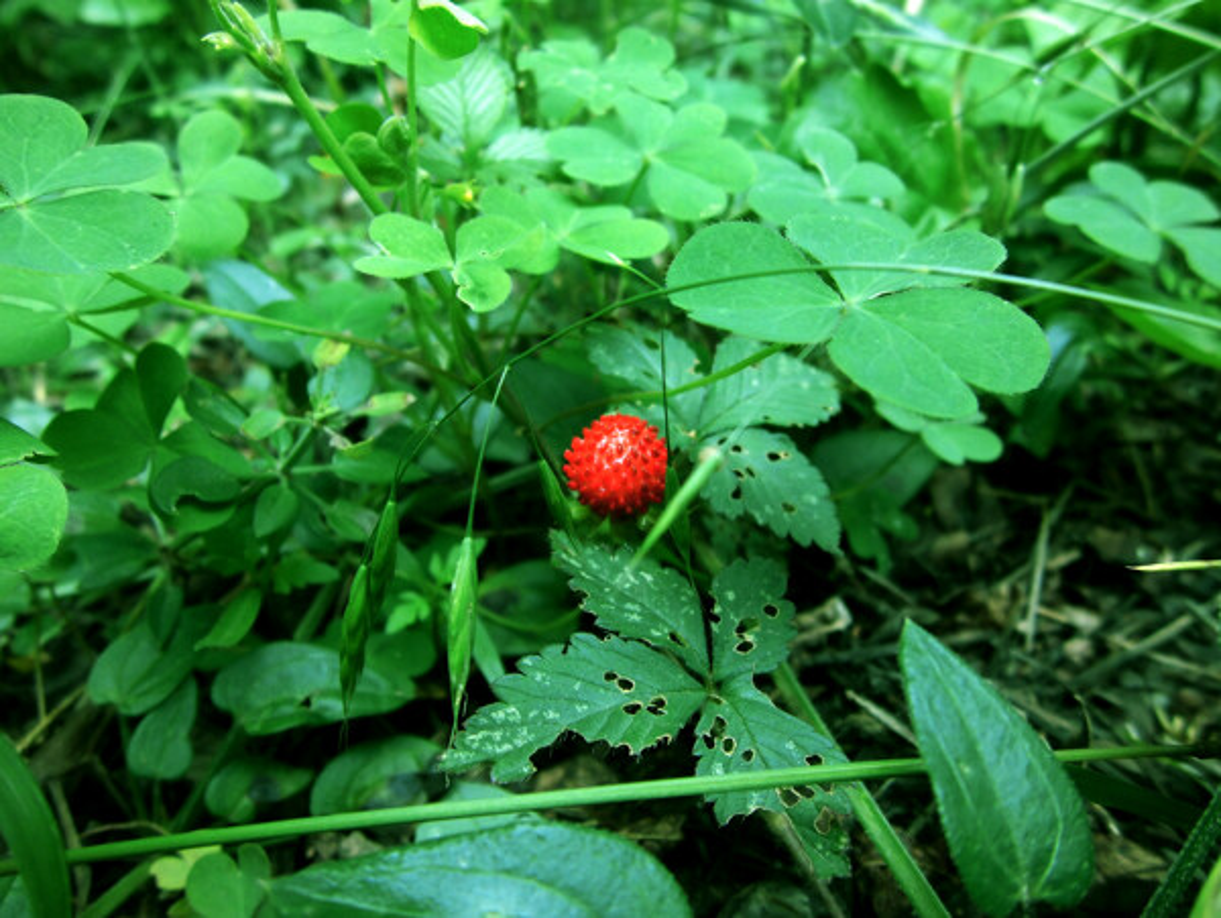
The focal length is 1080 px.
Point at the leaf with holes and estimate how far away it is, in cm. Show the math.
Position in the image: (578, 705)
Opposite edges: (442, 760), (688, 674)
Size in the image = sqrt((688 - 442)^2 + (760 - 674)^2) = 261 px
Real size: about 2.7 cm
Depth = focal length * real size / size in the image = 1080 * 2.7 / 261 = 11.2 cm
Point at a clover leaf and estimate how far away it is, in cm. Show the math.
Position in the image: (867, 304)
Opposite edges: (680, 251), (1047, 357)
Size in the image = sqrt((1047 - 680)^2 + (357 - 251)^2) = 382 px
Real size: about 3.9 cm
Depth = focal length * real size / size in the image = 1080 * 3.9 / 382 = 11.0 cm
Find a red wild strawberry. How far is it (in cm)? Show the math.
Position in the image: (617, 467)
Opposite edges: (597, 420), (637, 513)
Size in the image = sqrt((637 - 597)^2 + (513 - 420)^2) = 101 px
Real size: about 1.1 cm
Depth = focal length * real size / size in the image = 1080 * 1.1 / 101 = 11.8 cm
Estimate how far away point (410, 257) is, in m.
0.116
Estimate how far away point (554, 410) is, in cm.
14.9
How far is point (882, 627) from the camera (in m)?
0.147
